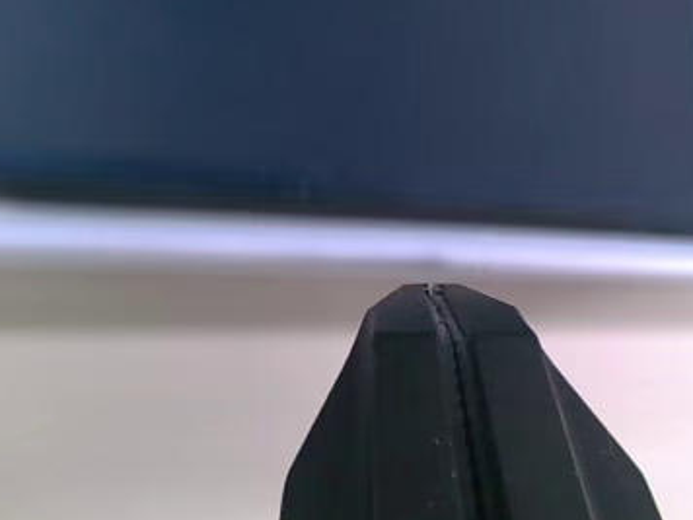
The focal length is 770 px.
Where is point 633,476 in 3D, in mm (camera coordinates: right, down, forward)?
(25, 19, 66)

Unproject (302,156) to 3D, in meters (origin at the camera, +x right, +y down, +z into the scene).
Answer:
(-0.006, -0.013, 0.099)

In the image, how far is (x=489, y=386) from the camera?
0.069m

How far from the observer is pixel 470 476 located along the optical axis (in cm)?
6.4

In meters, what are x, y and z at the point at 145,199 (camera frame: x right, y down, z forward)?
(-0.025, -0.007, 0.096)

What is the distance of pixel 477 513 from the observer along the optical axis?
0.061m

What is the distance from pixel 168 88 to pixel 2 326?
3.8 centimetres

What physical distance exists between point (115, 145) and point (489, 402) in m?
0.056

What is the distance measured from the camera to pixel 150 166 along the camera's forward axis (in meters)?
0.094

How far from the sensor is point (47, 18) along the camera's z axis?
0.095 meters

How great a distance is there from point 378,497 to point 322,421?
0.013 m

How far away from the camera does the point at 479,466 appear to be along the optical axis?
0.064 meters

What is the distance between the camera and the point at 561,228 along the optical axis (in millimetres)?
118

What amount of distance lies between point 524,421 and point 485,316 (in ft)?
0.052

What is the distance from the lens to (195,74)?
0.318 ft

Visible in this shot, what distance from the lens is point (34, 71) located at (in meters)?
0.093
